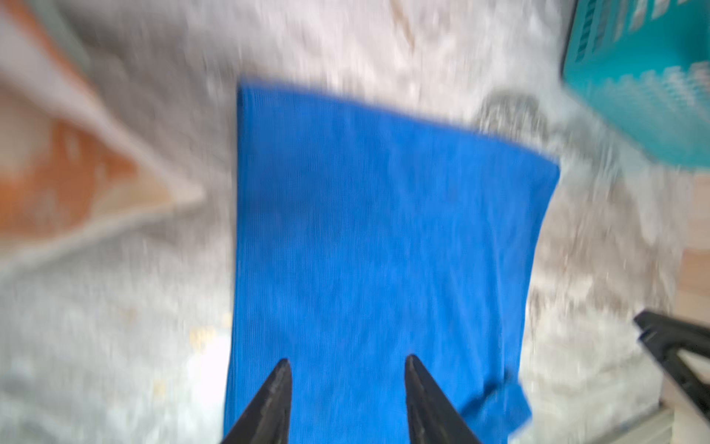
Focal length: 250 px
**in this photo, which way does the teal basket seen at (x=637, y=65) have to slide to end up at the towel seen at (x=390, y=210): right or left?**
left

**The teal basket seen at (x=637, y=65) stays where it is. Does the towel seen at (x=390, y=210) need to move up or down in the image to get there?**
up

